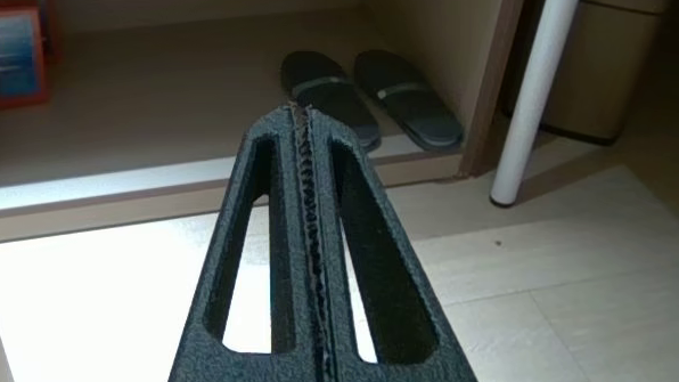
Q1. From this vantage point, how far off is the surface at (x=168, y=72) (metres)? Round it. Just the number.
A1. 1.32

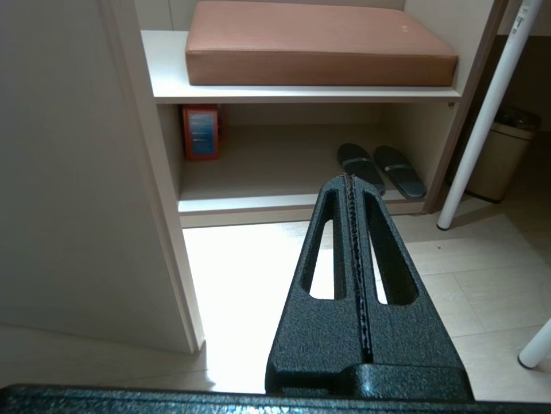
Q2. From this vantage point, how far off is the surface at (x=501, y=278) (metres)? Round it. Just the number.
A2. 0.98

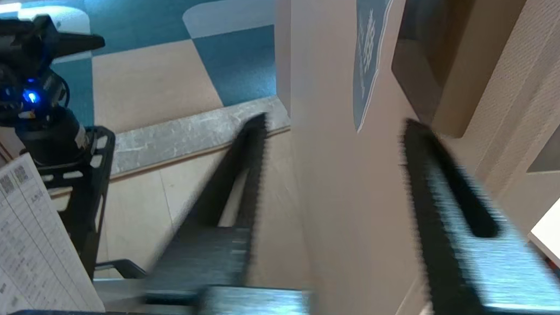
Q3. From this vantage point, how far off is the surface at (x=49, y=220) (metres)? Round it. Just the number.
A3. 0.42

